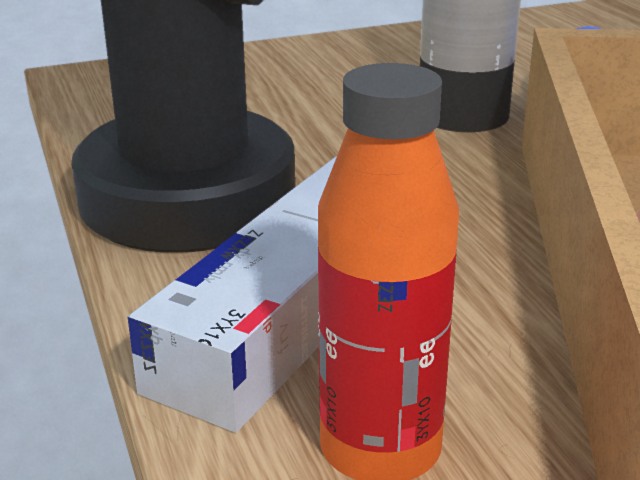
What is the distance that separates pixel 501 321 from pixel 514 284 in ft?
0.107

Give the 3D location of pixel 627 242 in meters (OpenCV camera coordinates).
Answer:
(0.109, 0.001, 0.346)

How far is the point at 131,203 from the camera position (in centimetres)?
47.4

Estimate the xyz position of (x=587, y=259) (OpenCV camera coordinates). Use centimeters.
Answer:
(10.5, 0.8, 38.2)

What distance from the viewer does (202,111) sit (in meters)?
0.477

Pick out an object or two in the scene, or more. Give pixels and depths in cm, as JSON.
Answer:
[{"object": "bottle", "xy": [386, 278], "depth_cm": 30.4}]

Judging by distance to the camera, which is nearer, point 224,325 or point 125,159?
point 224,325

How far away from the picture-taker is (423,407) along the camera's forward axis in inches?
13.18

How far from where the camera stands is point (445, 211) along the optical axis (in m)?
0.304

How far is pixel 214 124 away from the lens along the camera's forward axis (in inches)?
19.02

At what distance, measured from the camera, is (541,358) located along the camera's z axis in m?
0.411

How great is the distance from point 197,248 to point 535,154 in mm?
193

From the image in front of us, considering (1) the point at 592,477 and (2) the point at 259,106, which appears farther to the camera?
(2) the point at 259,106

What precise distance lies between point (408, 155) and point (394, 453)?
111 millimetres

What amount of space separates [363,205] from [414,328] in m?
0.046

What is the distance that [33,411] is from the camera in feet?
5.454

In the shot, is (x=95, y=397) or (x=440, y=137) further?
(x=95, y=397)

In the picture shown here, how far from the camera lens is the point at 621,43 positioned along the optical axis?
1.785ft
